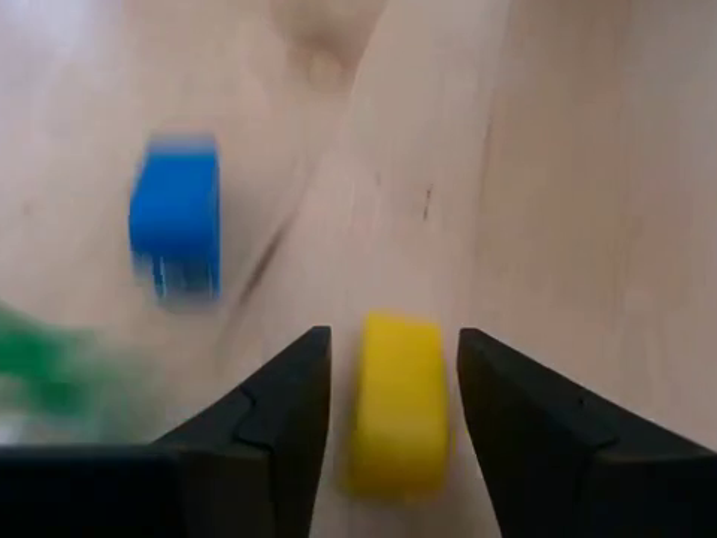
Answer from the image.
[request] Compute the distance from the fingertips to the blue stapler at x=175, y=217.
(1) 3.3 centimetres
(2) 5.9 centimetres
[reply] (2) 5.9 centimetres
[request] Compute the left/right, up/down and forward/back components of the move to the small yellow stapler at x=399, y=402, in the hand frame. I need it in centimetres.
[reply] Left by 0.2 centimetres; down by 0.1 centimetres; back by 1.7 centimetres
